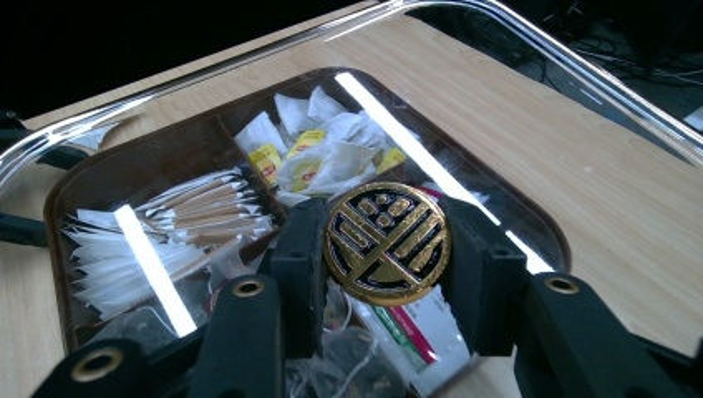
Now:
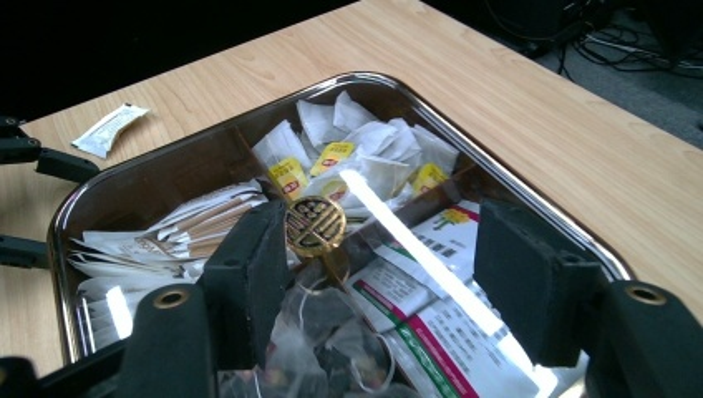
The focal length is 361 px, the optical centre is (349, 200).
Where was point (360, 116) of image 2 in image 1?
[333, 108]
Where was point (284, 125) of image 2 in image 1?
[262, 116]
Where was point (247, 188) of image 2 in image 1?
[228, 171]
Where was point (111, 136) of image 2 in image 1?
[104, 132]
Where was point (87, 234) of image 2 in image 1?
[80, 212]
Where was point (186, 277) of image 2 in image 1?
[171, 244]
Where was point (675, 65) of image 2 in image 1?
[651, 73]
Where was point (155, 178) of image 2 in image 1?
[143, 163]
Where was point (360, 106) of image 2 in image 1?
[333, 100]
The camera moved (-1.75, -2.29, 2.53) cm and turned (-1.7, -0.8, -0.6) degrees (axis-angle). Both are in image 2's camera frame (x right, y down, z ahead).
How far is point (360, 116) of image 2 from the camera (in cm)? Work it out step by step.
In image 1: (333, 108)
Lens distortion: small
Corrected for the turn = (333, 108) rotated by (1.7, 0.8, 0.6) degrees = (339, 96)
Disparity in x = 339 - 360 = -21 px
Pixels from centre = 339 - 349 = -10 px
Depth = (focal length * move right - pixels from centre * move ahead) / disparity = (361 * (-1.75) - (-10) * 2.53) / (-21) = (-631.75 - (-25.3)) / (-21) = -606.45 / (-21) = 28.9 cm
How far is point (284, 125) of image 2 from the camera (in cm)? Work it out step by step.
In image 1: (262, 116)
Lens distortion: small
Corrected for the turn = (262, 116) rotated by (1.7, 0.8, 0.6) degrees = (268, 104)
Disparity in y = 104 - 125 = -21 px
Pixels from centre = 104 - 200 = -96 px
Depth = (focal length * move down - pixels from centre * move ahead) / disparity = (361 * (-2.29) - (-96) * 2.53) / (-21) = (-826.69 - (-242.88)) / (-21) = -583.81 / (-21) = 27.8 cm
